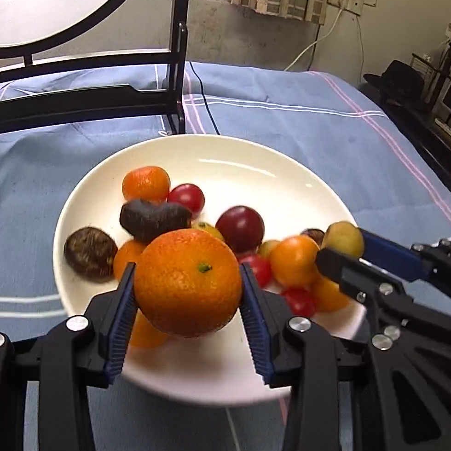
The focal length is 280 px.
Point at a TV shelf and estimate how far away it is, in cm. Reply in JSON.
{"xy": [420, 134], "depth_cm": 79.3}
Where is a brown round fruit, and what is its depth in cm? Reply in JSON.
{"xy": [90, 253], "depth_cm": 18.3}
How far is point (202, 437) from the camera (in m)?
0.133
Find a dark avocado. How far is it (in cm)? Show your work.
Pixel: (153, 218)
Endpoints: (119, 219), (189, 226)
Apparent size = √((189 − 119)² + (226 − 219)²) = 70 px
True size ≈ 4.5 cm
Distance = focal length × true size ÷ apparent size = 280 × 4.5 ÷ 70 = 18.0 cm
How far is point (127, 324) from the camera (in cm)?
8.9
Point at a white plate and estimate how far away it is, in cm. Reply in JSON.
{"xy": [237, 169], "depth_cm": 29.4}
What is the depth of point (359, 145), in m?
0.385
